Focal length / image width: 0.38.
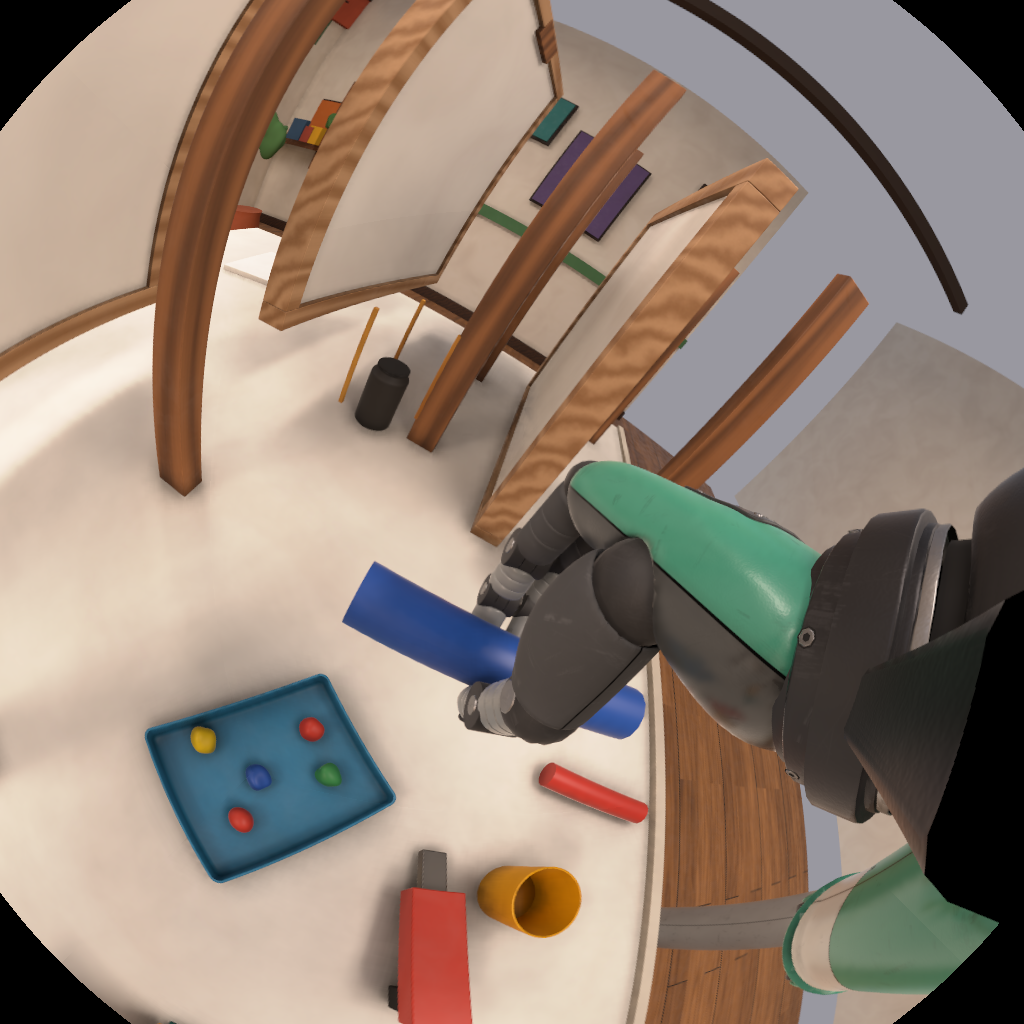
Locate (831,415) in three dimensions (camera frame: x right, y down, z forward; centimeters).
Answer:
(475.1, -143.5, 420.7)

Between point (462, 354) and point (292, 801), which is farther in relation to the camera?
point (462, 354)

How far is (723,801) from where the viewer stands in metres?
1.439

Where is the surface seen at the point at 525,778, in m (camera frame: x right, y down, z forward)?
(0.017, 0.345, 0.416)

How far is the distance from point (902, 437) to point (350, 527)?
5.616m

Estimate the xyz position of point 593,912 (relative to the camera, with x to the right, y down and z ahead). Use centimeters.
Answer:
(10.7, 52.7, 30.0)

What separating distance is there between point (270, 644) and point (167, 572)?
162mm

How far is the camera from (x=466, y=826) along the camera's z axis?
33.7 centimetres

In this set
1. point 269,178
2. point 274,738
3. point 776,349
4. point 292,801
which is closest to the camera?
point 292,801

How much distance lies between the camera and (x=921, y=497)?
245.7cm

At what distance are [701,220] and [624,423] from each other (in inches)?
168.24

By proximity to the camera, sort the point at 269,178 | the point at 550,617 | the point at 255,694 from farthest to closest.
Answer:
the point at 269,178
the point at 255,694
the point at 550,617

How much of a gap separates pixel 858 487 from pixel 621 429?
428.2 cm

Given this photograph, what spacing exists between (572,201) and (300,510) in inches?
24.09

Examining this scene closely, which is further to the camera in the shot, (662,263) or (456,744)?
(662,263)

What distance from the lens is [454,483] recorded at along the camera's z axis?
731 millimetres

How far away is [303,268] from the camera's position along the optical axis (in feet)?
1.412

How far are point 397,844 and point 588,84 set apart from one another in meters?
5.122

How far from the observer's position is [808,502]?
4.118 metres

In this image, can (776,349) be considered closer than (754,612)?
No

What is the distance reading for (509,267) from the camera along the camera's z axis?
519 mm

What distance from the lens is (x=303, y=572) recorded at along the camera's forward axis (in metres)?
0.446

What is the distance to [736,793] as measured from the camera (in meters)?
1.516
